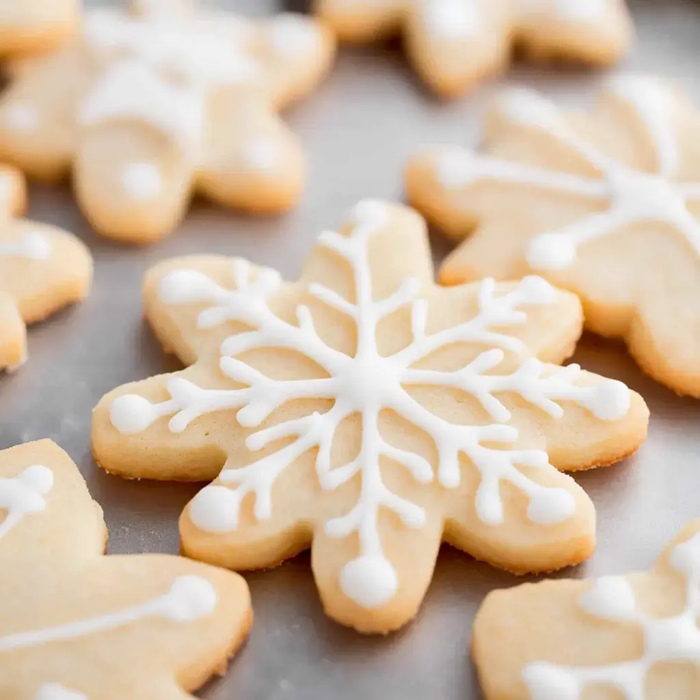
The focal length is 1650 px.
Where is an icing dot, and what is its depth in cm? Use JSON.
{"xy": [610, 599], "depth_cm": 22.6}
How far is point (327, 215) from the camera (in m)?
0.29
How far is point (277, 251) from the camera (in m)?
0.28
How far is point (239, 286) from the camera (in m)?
0.26
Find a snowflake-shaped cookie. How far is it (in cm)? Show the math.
Position in the image: (370, 415)
Edge pixels: (109, 394), (634, 448)
Span in the image = sqrt((634 - 109)^2 + (448 - 394)^2) = 528 px
Real span ≈ 7.8 cm
Depth = focal length * real span / span in the image = 1650 * 7.8 / 528 = 24.4 cm
